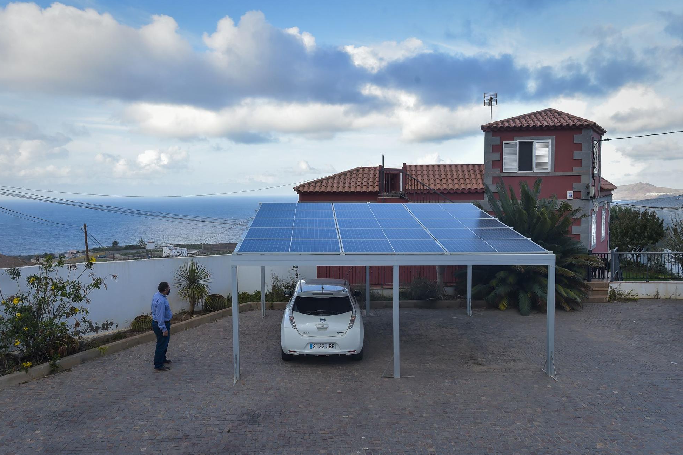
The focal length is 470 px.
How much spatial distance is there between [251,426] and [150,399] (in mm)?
2055

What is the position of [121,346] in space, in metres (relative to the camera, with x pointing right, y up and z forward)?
(-4.76, -2.57, 10.19)

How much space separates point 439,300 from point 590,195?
7.73m

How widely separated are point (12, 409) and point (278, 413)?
403 centimetres

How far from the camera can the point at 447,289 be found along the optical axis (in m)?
15.9

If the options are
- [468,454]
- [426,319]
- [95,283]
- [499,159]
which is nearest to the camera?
[468,454]

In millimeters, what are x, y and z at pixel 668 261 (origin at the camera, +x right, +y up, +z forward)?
(11956, -1240, 17111)

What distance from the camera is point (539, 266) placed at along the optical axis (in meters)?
14.2

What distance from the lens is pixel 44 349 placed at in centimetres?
888

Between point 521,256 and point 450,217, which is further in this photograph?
point 450,217

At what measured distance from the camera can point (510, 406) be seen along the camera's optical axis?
7.36 m

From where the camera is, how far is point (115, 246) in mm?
64700

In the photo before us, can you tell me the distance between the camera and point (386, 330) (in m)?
12.0

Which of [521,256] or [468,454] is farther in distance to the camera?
[521,256]

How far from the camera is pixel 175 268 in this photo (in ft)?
43.5

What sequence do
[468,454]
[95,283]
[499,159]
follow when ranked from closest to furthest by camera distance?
[468,454], [95,283], [499,159]

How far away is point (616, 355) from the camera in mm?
9914

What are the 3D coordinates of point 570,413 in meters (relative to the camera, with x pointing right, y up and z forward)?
(3.48, -2.81, 7.12)

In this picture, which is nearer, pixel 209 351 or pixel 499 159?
pixel 209 351

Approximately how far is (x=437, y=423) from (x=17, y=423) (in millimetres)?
5990

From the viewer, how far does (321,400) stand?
25.0ft

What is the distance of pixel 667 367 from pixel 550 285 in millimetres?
3001

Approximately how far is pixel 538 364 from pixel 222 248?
142ft
